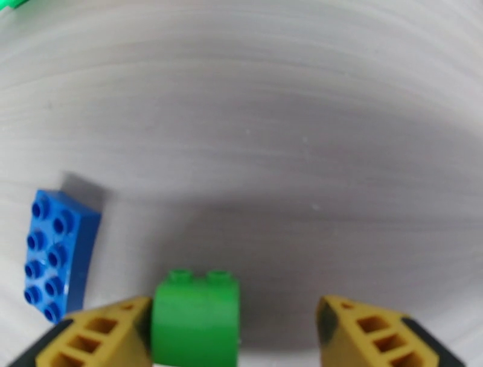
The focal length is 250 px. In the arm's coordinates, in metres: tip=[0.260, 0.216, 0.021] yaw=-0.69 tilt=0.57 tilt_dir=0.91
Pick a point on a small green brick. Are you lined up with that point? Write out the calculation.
Small green brick: at (194, 317)
Spot straight below the gripper: (245, 310)
Offset right in the picture ≈ -0.017 m
Offset up in the picture ≈ 0.005 m, ignoring height (the point only appears below the landing spot because of the viewpoint)
Picture right, in the arm's axes = (cos(yaw), sin(yaw)) = (cos(-0.69), sin(-0.69)) = (0.771, -0.637)
Picture up, in the arm's axes = (-sin(yaw), cos(yaw)) = (0.637, 0.771)
Move = offset right × picture right + offset up × picture up = -0.017 × (0.771, -0.637) + 0.005 × (0.637, 0.771) = (-0.010, 0.015) m
New position = tip + move = (0.260, 0.216) + (-0.010, 0.015) = (0.250, 0.231) m
Length of the move = √((-0.010)² + 0.015²) = 0.018 m
Lined up (within 0.02 m)? 0.018 < 0.02, so yes
